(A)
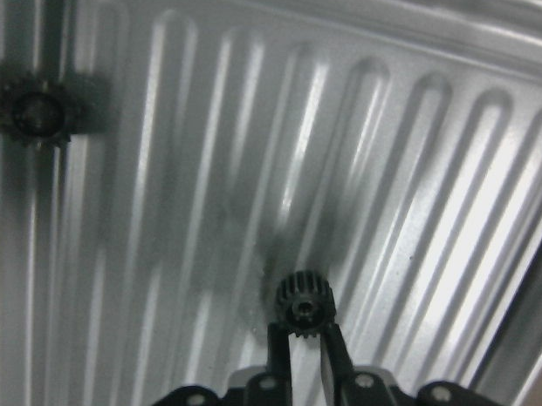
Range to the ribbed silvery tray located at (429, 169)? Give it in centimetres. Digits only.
13.6
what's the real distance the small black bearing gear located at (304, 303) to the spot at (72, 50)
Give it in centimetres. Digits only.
11.3
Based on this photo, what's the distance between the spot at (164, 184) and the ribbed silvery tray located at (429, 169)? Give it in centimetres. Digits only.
9.0
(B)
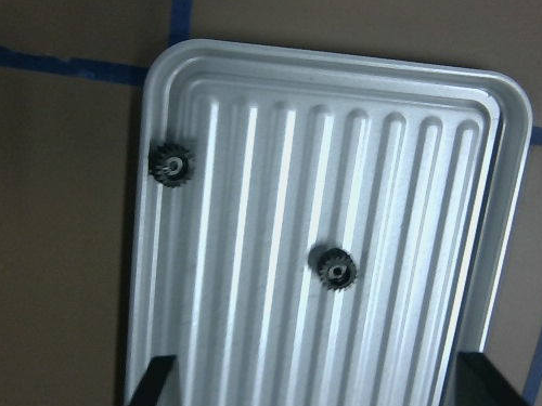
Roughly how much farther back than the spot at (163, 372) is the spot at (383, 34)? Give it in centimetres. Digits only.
12.1
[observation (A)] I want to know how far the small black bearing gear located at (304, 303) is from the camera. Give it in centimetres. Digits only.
14.7
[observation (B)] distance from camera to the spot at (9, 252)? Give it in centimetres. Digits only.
27.8
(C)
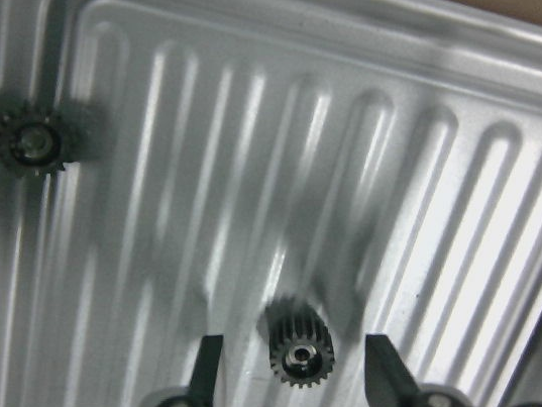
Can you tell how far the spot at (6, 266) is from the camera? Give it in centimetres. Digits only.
15.5
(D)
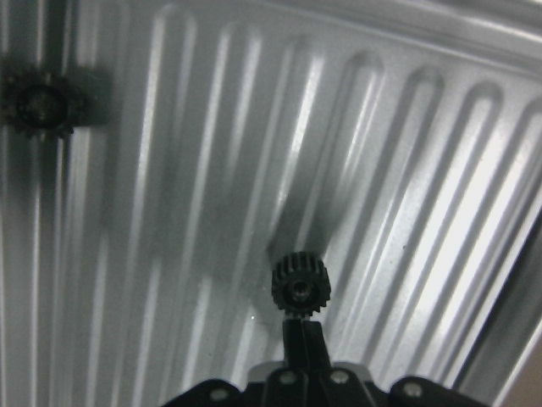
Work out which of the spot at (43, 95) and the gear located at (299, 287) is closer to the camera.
spot at (43, 95)
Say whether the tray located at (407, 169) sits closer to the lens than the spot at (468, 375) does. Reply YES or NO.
YES
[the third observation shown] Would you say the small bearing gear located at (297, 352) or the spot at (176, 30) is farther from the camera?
small bearing gear located at (297, 352)
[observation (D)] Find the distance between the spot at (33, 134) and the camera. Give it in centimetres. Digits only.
11.7
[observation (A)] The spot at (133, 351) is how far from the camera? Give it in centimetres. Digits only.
16.4
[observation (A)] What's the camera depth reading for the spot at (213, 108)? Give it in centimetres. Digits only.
13.1
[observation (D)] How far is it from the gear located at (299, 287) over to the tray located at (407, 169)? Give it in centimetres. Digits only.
5.8
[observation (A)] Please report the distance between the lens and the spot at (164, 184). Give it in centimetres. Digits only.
14.0
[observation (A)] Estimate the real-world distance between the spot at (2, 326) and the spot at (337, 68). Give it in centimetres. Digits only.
15.1
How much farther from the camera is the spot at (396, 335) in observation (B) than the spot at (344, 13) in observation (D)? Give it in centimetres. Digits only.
18.0
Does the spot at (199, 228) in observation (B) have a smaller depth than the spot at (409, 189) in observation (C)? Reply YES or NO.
NO
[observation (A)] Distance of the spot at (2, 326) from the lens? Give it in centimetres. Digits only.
15.0
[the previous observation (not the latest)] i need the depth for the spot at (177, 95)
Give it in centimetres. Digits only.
14.1
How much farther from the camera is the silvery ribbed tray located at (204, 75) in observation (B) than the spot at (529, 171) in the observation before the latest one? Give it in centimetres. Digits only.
10.7
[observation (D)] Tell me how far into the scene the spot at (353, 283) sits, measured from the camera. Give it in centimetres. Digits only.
15.3
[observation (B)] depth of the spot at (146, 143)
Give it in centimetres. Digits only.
25.2
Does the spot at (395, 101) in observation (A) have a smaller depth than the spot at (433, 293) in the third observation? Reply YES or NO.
YES
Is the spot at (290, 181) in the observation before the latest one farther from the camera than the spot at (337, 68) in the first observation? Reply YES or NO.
YES
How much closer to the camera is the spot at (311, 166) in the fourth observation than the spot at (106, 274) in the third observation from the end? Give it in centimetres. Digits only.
14.6
